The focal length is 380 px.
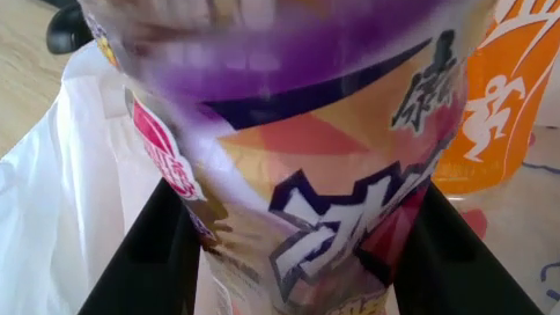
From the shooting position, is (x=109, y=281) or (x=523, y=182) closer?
(x=109, y=281)

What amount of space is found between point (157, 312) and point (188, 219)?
2.6cm

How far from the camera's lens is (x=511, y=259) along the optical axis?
0.561 ft

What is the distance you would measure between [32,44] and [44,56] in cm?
3.6

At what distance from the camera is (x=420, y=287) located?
85 mm

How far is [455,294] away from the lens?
0.243 ft

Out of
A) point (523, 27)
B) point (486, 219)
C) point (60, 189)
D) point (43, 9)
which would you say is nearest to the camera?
point (523, 27)

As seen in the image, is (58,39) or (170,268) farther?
(58,39)

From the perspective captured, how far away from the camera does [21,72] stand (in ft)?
1.170

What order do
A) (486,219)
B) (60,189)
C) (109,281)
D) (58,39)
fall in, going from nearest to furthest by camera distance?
(109,281)
(60,189)
(486,219)
(58,39)

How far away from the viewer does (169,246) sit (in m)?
0.086

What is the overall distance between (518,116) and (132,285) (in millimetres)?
153

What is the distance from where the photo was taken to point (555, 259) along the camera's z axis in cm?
16.6

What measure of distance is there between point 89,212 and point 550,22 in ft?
0.589

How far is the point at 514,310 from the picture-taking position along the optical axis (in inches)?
2.84

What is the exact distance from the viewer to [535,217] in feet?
0.589

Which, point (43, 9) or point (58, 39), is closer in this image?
point (58, 39)

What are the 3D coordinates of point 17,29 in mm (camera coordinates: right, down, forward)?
(-295, -144, 417)

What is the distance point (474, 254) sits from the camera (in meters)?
0.083

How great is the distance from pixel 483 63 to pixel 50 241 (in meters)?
0.168

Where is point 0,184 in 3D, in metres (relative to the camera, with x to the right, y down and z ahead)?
(-0.103, 0.010, 0.136)

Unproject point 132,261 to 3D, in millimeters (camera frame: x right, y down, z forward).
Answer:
(-32, 23, 81)
